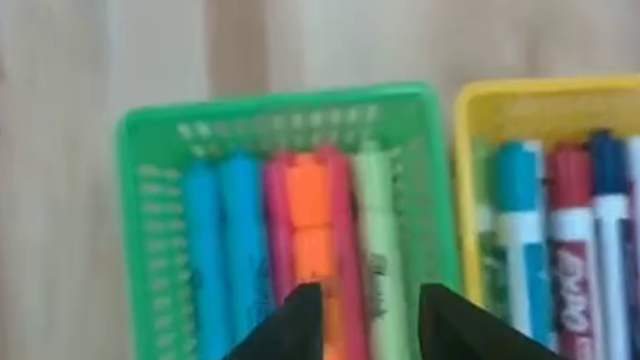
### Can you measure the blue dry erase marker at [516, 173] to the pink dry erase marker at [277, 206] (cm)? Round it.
About 9 cm, straight-line.

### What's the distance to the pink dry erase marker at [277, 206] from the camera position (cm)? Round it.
Roughly 23 cm.

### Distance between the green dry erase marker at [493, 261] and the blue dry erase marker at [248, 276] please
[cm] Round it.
Somewhere around 10 cm.

